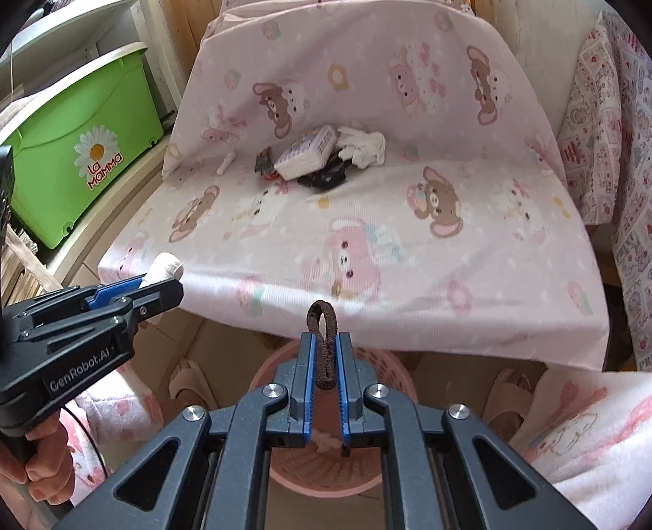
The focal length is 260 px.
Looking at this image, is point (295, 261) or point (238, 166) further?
point (238, 166)

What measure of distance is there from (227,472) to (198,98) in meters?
0.390

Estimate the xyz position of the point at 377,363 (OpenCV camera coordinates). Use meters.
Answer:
(0.079, 0.153, 0.379)

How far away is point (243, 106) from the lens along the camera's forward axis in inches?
10.89

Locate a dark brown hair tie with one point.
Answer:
(323,348)

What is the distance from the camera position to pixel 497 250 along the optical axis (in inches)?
6.92

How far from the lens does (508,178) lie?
22.8 centimetres

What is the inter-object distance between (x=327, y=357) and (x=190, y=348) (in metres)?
0.664

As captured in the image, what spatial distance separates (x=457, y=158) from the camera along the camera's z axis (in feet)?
0.859

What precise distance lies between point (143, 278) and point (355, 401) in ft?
0.514

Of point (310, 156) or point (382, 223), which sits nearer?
point (382, 223)

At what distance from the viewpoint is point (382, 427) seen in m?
0.065

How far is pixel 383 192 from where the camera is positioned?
0.239m

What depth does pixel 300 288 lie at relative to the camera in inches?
7.23

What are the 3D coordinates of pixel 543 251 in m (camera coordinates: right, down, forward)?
(0.186, -0.013, 0.166)

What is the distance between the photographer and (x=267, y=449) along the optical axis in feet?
0.197

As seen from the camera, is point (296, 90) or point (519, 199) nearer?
point (519, 199)

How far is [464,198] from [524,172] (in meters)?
0.117
